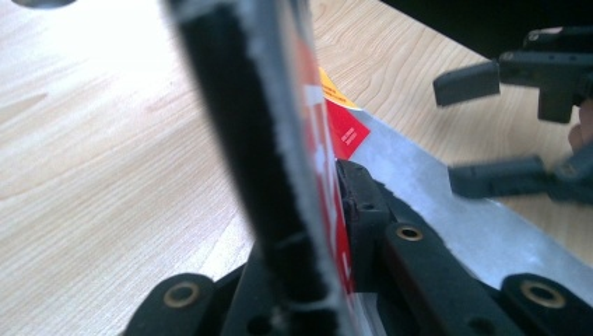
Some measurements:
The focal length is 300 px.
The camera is 6.3 inches above the table.
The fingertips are 2.6 inches off the table.
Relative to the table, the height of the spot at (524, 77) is 2.4 inches.
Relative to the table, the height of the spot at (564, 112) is 2.0 inches.
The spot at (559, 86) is 2.6 inches above the table.
